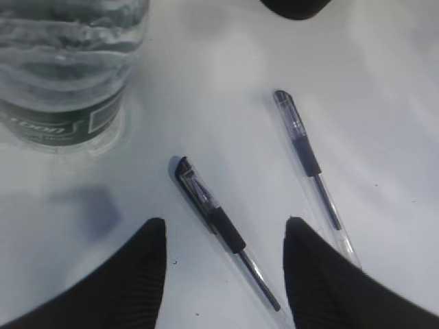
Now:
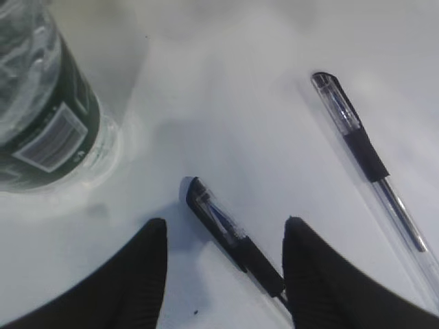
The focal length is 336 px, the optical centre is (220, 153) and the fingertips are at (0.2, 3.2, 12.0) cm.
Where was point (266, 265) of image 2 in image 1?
[232, 229]
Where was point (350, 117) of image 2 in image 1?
[299, 127]
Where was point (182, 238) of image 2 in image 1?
[167, 204]
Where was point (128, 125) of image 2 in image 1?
[129, 108]
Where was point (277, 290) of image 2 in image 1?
[238, 249]
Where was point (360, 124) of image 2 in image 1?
[305, 133]
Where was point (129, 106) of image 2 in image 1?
[132, 93]
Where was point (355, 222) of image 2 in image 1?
[296, 205]
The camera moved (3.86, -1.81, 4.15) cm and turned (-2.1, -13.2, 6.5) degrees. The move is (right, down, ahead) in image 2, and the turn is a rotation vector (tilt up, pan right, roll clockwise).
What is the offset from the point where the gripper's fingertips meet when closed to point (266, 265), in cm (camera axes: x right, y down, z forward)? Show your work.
Match in image 1: (232, 229)
Lens distortion: small
With the camera's turn undone = (232, 229) rotated by (2.1, 13.2, -6.5) degrees = (319, 212)
Parallax in x = 319 - 266 = 53 px
Pixels from centre = 319 - 220 = 99 px
Depth = (focal length * move right - pixels from centre * move ahead) / parallax = (336 * 3.86 - 99 * 4.15) / 53 = (1296.96 - 410.85) / 53 = 886.11 / 53 = 16.7 cm
Right of the camera = (x - centre x) * depth / focal length = (266 - 220) * 16.7 / 336 = 2.3 cm
Down from the camera = (y - centre y) * depth / focal length = (265 - 153) * 16.7 / 336 = 5.6 cm
From the fingertips = (right, down, depth) - fingertips = (2.3, 5.6, 16.7) - (0.2, 3.2, 12.0) = (2.1, 2.4, 4.7) cm
Would the fingertips close on that exact spot? no
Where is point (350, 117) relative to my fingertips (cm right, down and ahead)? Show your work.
Match in image 1: (299, 127)
Lens distortion: small
With the camera's turn undone = (299, 127) rotated by (2.1, 13.2, -6.5) degrees = (383, 98)
Parallax in x = 383 - 350 = 33 px
Pixels from centre = 383 - 220 = 163 px
Depth = (focal length * move right - pixels from centre * move ahead) / parallax = (336 * 3.86 - 163 * 4.15) / 33 = (1296.96 - 676.45) / 33 = 620.51 / 33 = 18.8 cm
Right of the camera = (x - centre x) * depth / focal length = (350 - 220) * 18.8 / 336 = 7.3 cm
Down from the camera = (y - centre y) * depth / focal length = (117 - 153) * 18.8 / 336 = -2.0 cm
From the fingertips = (right, down, depth) - fingertips = (7.3, -2.0, 18.8) - (0.2, 3.2, 12.0) = (7.1, -5.2, 6.8) cm
Would the fingertips close on that exact spot? no
